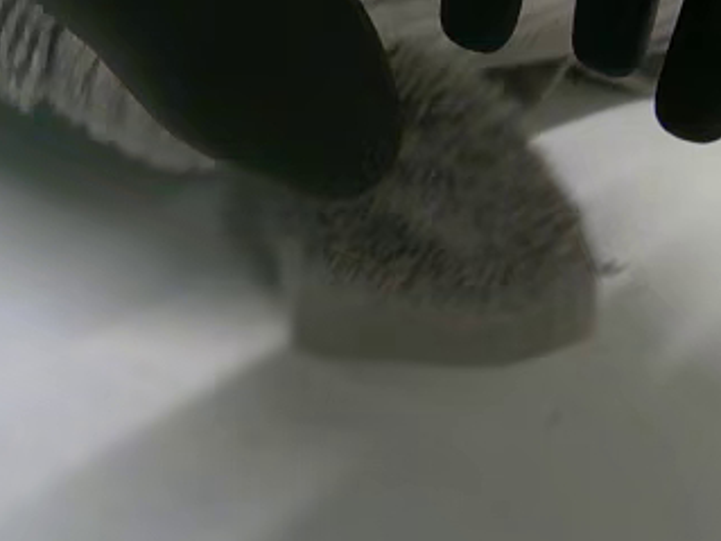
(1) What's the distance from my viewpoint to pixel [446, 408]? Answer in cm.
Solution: about 16 centimetres
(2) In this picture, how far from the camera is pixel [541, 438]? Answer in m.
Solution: about 0.16 metres
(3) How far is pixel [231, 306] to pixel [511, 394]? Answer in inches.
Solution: about 2 inches
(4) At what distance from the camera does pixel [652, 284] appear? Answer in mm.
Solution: about 205 millimetres
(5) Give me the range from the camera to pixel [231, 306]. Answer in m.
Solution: about 0.17 metres
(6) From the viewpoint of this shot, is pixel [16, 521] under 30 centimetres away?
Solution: yes
